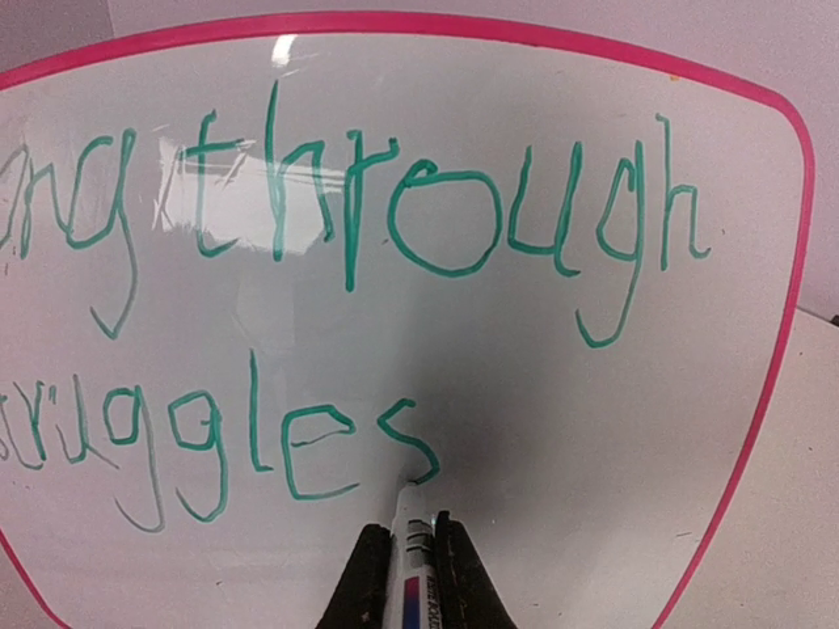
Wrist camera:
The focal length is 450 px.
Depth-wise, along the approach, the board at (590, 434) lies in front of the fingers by 4.5cm.
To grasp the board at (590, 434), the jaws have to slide right.
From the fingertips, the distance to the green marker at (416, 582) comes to 2.6cm.
